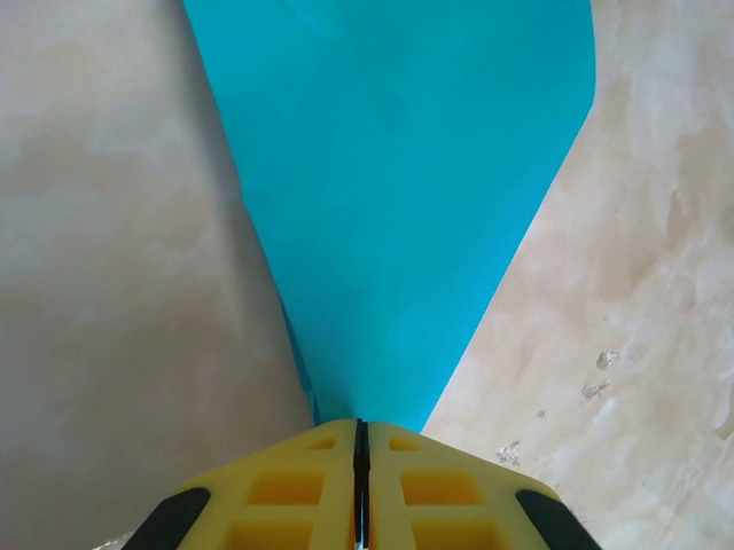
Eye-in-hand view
Q: What's the camera depth reading for pixel (333, 42)? Use a full sentence.
A: Along the camera's viewing axis, pixel (333, 42) is 9.4 centimetres out.
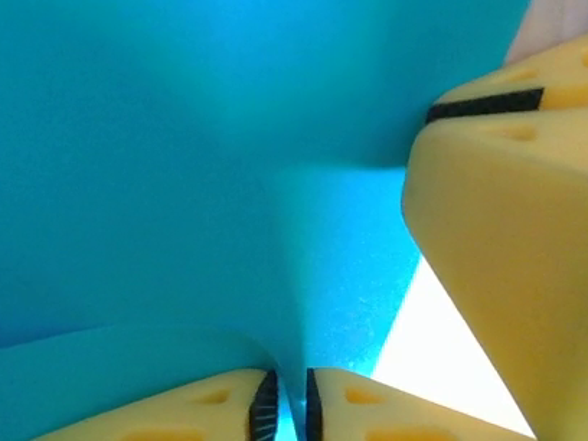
Q: What's the camera depth reading for pixel (392, 241)? Use a full sentence.
A: Along the camera's viewing axis, pixel (392, 241) is 9.7 centimetres out.
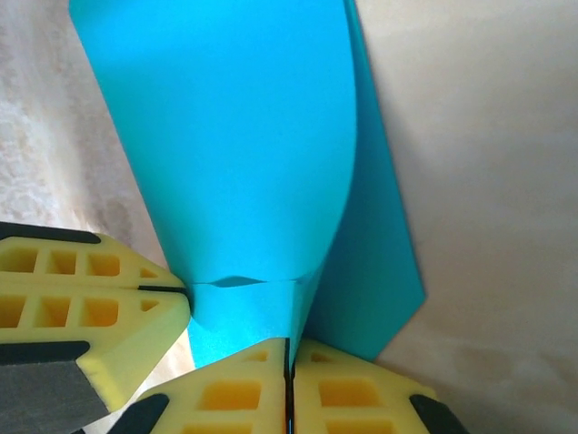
Q: What's the camera depth reading for pixel (338, 44)? Use a full sentence.
A: Along the camera's viewing axis, pixel (338, 44) is 6.4 centimetres out.
